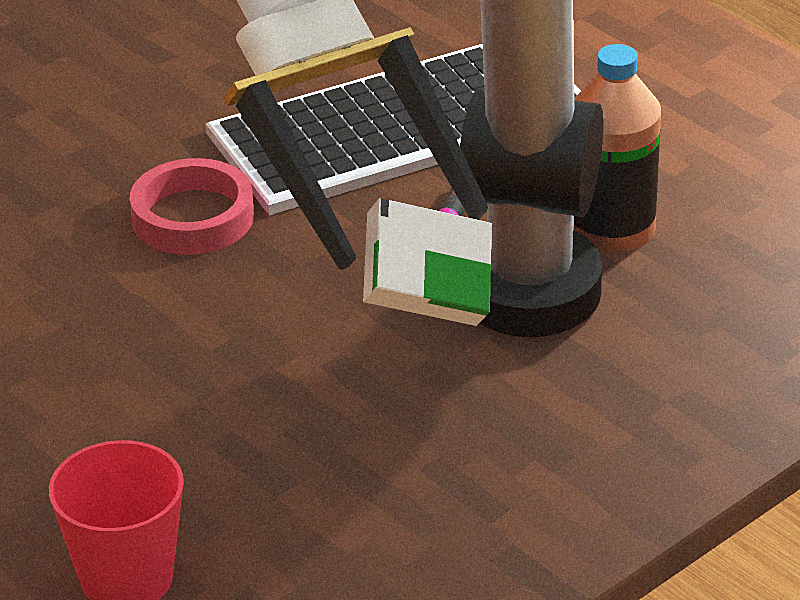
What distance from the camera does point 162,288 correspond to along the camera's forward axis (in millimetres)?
2067

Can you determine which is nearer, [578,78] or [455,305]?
[455,305]

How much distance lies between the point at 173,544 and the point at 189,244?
378 mm

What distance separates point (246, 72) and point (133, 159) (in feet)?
0.509

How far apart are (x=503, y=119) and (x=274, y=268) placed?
26.7cm

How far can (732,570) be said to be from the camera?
3.003 metres

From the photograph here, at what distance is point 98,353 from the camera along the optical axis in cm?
200.6

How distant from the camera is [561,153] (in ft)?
6.302

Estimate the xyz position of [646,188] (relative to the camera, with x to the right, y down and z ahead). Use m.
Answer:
(0.191, -0.087, 2.064)

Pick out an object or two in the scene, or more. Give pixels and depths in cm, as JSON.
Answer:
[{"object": "box", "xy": [427, 262], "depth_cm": 161.8}, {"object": "bottle", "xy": [623, 155], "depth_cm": 203.3}]

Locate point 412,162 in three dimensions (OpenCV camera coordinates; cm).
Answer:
(1.0, -11.2, 217.3)

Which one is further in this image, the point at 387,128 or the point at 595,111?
the point at 387,128

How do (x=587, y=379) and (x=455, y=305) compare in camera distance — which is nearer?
(x=455, y=305)

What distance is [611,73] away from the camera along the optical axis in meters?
2.011

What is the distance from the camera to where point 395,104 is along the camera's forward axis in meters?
2.230

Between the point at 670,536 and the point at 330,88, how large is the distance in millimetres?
594

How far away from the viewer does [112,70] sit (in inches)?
90.92

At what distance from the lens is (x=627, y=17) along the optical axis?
2.360 meters
